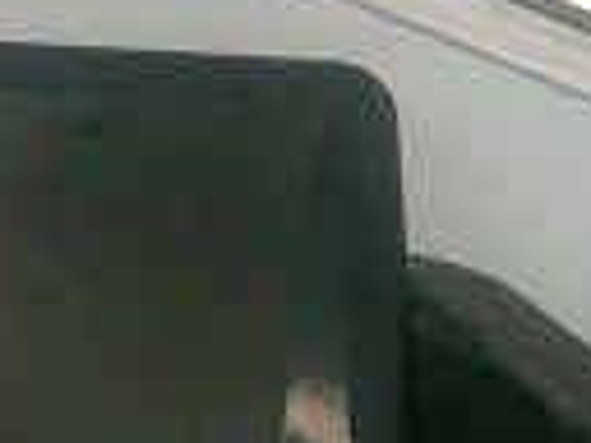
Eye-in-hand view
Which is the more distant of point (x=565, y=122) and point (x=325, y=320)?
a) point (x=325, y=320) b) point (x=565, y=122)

b

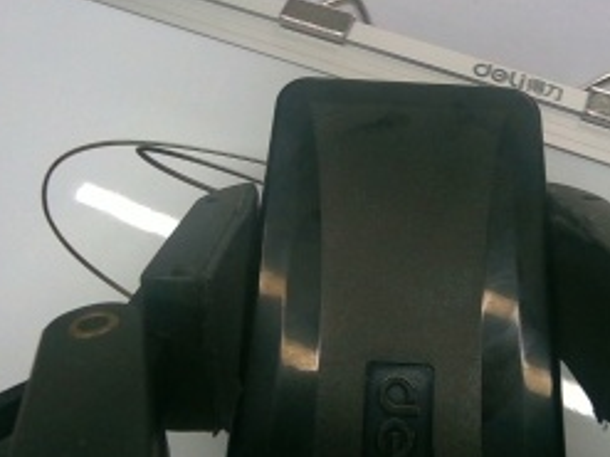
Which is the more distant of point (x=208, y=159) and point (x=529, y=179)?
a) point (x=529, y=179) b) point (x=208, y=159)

b

